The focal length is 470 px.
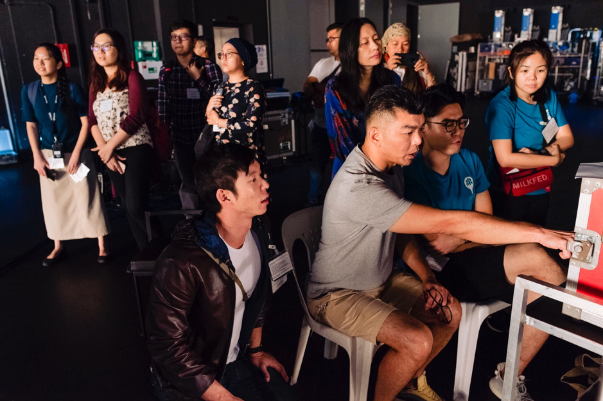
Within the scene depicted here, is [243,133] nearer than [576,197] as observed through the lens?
Yes

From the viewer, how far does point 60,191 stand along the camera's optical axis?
3086 mm

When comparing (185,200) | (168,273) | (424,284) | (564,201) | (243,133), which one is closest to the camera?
(168,273)

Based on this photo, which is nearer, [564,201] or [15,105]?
[564,201]

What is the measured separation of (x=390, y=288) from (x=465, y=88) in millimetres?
13200

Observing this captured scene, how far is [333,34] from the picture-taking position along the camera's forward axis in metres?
3.70

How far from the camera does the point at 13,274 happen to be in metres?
3.00

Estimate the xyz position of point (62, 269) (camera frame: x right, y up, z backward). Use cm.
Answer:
(-159, -46, -309)

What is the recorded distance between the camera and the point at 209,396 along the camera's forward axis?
1.28m

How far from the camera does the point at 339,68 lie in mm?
3713

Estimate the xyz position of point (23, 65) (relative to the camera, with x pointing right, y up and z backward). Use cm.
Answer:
(-364, 176, -609)

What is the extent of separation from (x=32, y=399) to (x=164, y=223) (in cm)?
211

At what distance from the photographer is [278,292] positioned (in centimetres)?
278

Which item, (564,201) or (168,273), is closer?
(168,273)

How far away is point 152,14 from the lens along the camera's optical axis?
21.0 feet

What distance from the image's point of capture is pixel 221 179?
1435 millimetres

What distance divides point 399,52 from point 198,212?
1.83m

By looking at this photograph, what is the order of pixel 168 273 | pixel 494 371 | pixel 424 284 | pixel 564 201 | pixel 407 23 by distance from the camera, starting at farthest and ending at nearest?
pixel 407 23 → pixel 564 201 → pixel 494 371 → pixel 424 284 → pixel 168 273

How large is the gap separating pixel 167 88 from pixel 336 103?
137 cm

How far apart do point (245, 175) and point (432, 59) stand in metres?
15.2

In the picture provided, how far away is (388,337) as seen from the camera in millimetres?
1466

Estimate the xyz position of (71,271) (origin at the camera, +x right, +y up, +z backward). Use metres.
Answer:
(-1.51, -0.46, -3.06)

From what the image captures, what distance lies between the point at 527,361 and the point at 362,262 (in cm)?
77
